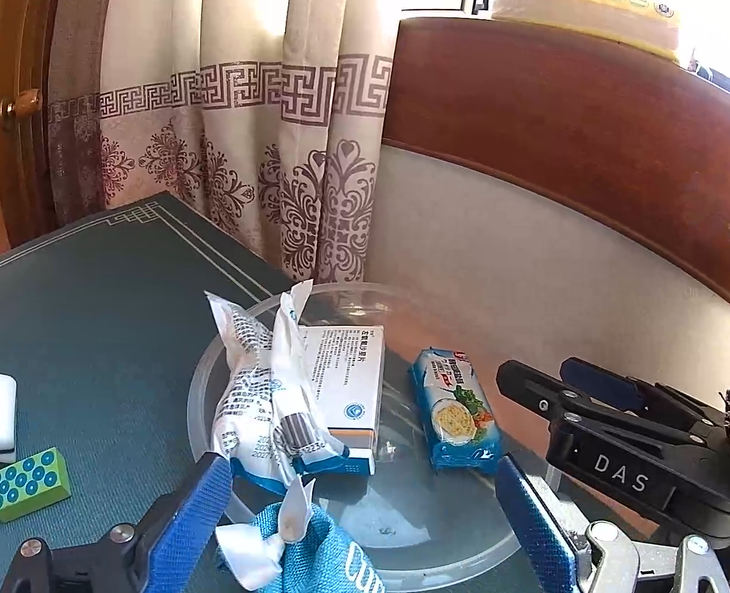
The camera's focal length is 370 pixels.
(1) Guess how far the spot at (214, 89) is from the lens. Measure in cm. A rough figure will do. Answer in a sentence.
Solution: Relative to the camera, the spot at (214, 89) sits at a depth of 31 cm.
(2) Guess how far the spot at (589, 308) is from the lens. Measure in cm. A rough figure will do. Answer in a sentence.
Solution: Relative to the camera, the spot at (589, 308) sits at a depth of 22 cm.
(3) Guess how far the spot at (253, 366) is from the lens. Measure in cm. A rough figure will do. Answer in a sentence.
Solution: Relative to the camera, the spot at (253, 366) sits at a depth of 17 cm.
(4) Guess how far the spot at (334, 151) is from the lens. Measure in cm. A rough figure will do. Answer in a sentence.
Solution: Relative to the camera, the spot at (334, 151) sits at a depth of 27 cm.
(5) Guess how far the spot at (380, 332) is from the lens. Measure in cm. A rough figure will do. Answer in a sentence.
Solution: Relative to the camera, the spot at (380, 332) sits at a depth of 25 cm.
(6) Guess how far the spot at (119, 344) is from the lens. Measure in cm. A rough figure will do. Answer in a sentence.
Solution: Relative to the camera, the spot at (119, 344) sits at a depth of 25 cm.
